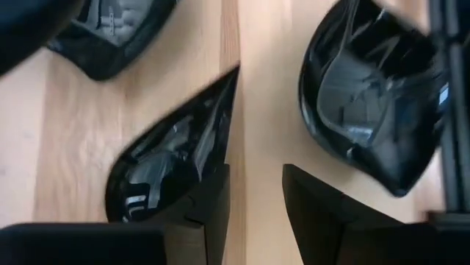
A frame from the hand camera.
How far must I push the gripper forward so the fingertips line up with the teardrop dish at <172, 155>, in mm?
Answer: About 16 millimetres
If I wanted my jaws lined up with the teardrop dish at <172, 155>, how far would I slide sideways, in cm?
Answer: Left 4.3 centimetres
